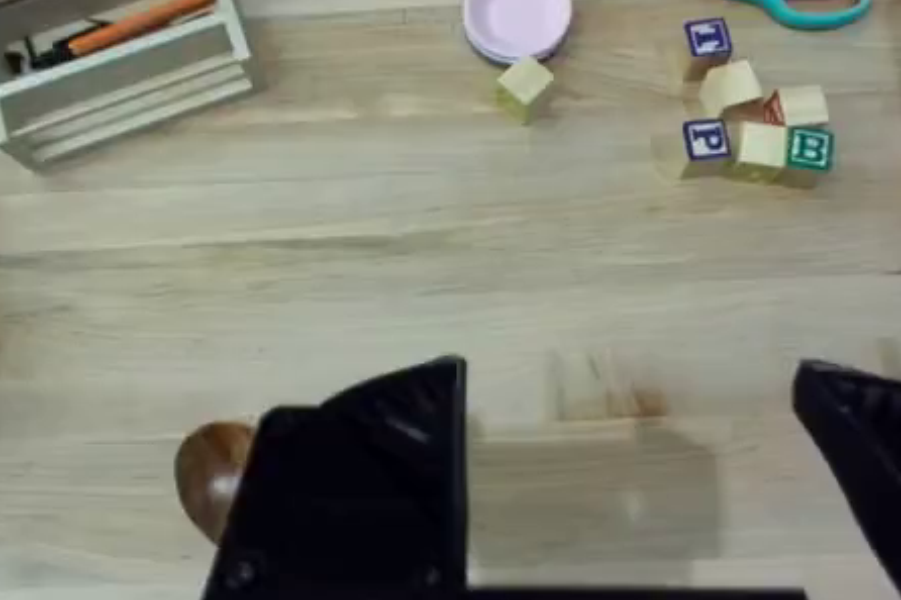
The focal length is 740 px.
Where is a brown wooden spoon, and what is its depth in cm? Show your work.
Position in the image: (211, 455)
Edges: (191, 519), (223, 423)
Size in pixels = sqrt((223 - 191)^2 + (519 - 423)^2) = 101 px
Real size: about 6.3 cm
Depth = focal length * real size / size in pixels = 740 * 6.3 / 101 = 46.2 cm
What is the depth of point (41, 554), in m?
0.483
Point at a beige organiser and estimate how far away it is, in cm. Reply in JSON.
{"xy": [65, 108], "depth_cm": 55.0}
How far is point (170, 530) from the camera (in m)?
0.484
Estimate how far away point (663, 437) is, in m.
0.485
